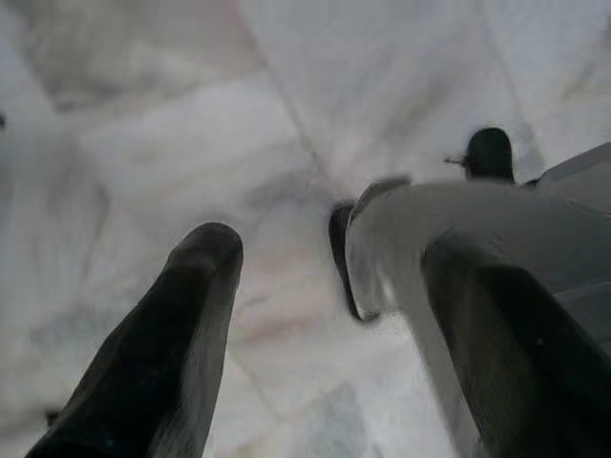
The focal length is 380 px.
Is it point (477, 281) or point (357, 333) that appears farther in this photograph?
point (357, 333)

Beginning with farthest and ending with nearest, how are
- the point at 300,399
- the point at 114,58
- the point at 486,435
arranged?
1. the point at 300,399
2. the point at 114,58
3. the point at 486,435

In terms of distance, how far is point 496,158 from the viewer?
21.29 inches

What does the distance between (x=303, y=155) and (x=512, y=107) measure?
323mm

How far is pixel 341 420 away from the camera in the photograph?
63.3 cm

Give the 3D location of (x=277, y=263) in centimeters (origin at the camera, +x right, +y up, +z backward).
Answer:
(-4.1, -4.9, -59.4)

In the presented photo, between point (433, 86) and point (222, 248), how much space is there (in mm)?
562

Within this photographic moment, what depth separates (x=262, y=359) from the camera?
24.25 inches

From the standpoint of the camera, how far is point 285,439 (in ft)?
2.11

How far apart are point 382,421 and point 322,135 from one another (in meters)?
0.47

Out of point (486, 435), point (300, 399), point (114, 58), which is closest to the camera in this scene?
point (486, 435)

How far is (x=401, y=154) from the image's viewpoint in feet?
1.89

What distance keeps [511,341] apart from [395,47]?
0.57 m

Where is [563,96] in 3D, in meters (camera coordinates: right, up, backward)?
(0.389, 0.203, -0.569)

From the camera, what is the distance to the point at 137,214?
1.925ft

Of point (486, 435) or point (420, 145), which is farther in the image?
point (420, 145)

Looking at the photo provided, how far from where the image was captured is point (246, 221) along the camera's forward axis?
587 millimetres

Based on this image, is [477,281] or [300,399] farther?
[300,399]

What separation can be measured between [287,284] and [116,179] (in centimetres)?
30.4

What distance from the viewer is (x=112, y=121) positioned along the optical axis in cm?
56.4

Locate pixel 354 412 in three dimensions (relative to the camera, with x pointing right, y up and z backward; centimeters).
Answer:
(8.3, -29.7, -62.9)

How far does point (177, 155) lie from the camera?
1.875ft

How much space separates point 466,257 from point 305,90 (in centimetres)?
52.0
